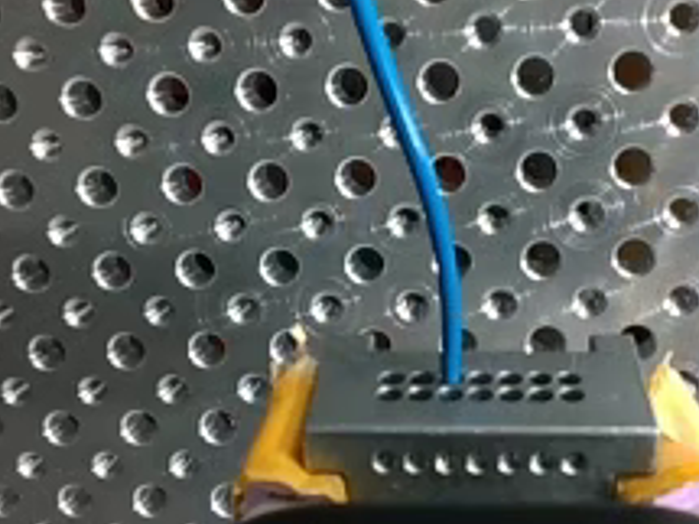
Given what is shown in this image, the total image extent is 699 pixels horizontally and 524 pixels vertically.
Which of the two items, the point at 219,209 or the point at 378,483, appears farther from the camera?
the point at 219,209

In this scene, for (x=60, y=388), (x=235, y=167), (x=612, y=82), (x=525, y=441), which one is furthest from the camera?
(x=60, y=388)

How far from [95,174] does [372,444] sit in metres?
0.136

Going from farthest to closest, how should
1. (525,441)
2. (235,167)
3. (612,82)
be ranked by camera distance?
(235,167) → (612,82) → (525,441)

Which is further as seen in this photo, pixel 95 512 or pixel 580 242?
pixel 95 512

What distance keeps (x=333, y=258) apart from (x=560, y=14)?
0.241 feet

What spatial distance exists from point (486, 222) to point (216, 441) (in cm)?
8.7

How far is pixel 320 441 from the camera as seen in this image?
12.2 cm

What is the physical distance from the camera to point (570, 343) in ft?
0.710

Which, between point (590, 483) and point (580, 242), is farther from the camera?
point (580, 242)

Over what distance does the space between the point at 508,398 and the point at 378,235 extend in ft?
0.336

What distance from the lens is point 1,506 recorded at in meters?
0.267

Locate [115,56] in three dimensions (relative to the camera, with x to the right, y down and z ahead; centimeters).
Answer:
(-5.1, -4.5, 22.4)

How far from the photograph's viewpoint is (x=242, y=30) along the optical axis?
0.213 m

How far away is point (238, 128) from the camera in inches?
8.63

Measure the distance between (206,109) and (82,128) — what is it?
2.9cm

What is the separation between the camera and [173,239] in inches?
9.09

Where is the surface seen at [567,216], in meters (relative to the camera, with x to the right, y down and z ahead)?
(0.047, -0.010, 0.208)

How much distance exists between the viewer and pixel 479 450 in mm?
117

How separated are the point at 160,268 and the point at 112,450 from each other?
51 mm

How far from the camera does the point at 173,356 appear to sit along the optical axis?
24.0 cm

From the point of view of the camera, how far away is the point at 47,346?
0.821ft

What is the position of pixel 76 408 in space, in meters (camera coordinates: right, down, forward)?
(-0.066, 0.036, 0.251)
